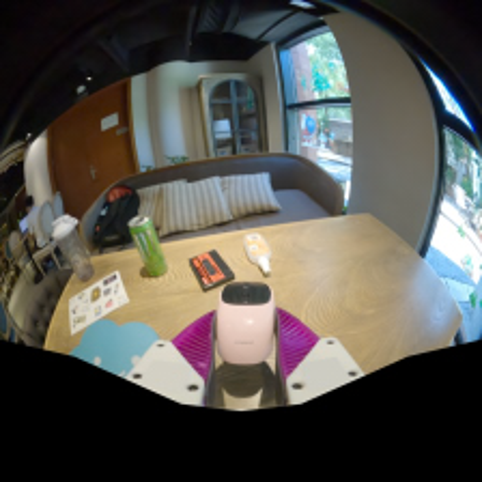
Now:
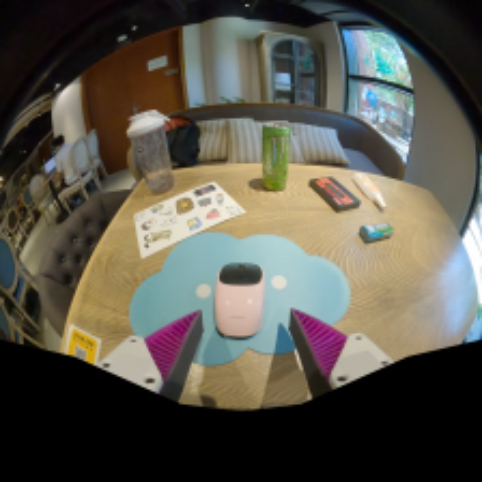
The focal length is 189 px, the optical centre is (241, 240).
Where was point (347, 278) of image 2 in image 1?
hidden
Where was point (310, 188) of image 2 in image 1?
[190, 267]
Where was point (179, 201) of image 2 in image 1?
[93, 290]
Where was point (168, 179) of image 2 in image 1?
[89, 269]
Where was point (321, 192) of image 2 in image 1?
[196, 272]
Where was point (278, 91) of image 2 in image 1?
[219, 140]
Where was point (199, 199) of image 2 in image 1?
[104, 289]
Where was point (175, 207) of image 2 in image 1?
[90, 296]
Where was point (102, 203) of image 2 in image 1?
[57, 279]
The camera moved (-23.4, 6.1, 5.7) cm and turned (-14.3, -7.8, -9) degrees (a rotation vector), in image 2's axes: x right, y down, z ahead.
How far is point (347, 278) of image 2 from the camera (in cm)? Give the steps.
Match in image 1: hidden, so can't triangulate
Estimated depth ≈ 25.2 cm
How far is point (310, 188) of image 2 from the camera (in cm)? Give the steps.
Match in image 1: (190, 267)
Lens distortion: too large to triangulate
Estimated depth ≈ 42.5 cm
